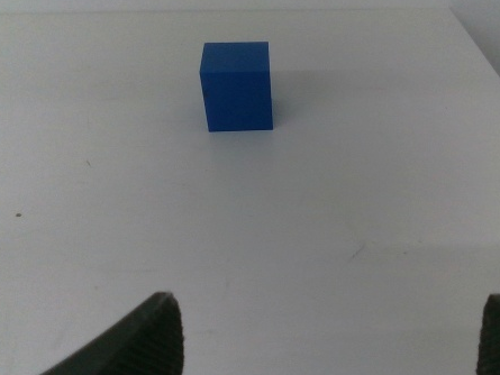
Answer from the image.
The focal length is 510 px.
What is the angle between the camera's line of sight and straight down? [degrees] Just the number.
52
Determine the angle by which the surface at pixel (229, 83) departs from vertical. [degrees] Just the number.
1
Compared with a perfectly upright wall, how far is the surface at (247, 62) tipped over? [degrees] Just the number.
90
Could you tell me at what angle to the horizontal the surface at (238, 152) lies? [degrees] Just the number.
0
